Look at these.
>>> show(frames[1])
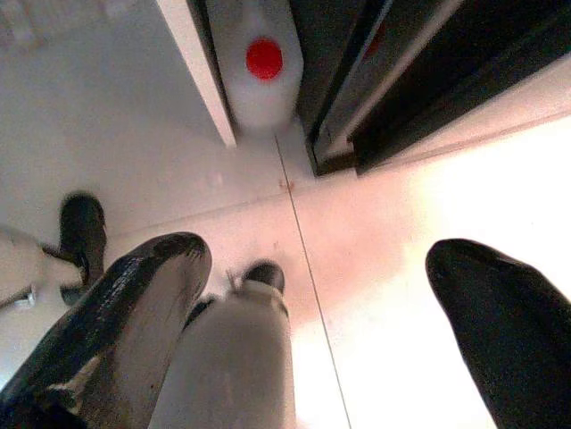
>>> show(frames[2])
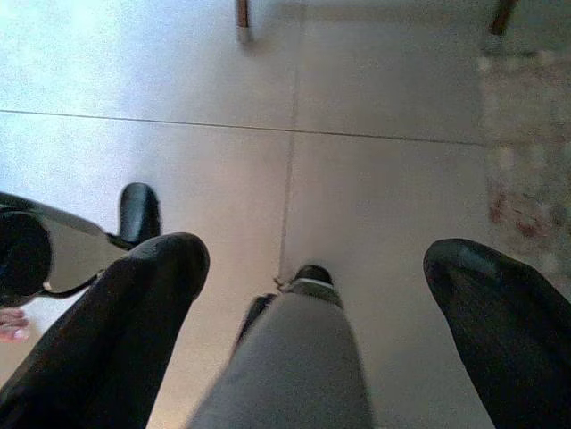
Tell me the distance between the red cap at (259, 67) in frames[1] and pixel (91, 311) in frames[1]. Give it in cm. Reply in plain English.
The estimated distance from pixel (91, 311) in frames[1] to the red cap at (259, 67) in frames[1] is 39.1 cm.

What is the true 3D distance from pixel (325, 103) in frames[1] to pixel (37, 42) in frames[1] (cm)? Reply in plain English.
The actual distance between pixel (325, 103) in frames[1] and pixel (37, 42) in frames[1] is close to 52.8 cm.

